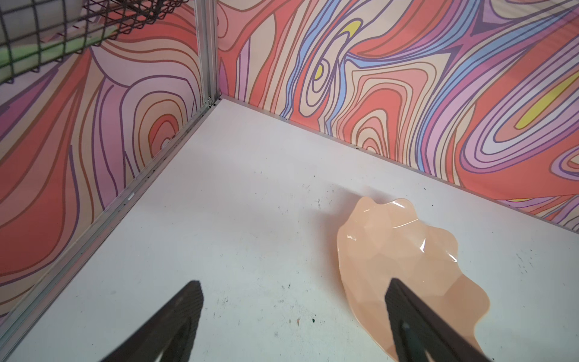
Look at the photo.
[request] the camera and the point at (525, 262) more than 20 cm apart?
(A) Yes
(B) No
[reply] (A)
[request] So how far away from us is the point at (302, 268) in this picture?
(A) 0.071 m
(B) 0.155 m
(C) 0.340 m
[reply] (C)
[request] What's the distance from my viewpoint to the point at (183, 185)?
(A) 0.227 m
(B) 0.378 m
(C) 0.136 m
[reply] (B)
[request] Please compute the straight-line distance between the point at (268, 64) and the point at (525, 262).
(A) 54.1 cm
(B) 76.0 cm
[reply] (B)
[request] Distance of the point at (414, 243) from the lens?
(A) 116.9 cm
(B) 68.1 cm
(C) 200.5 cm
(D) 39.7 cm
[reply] (D)
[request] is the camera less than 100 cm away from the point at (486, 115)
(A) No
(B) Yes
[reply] (B)
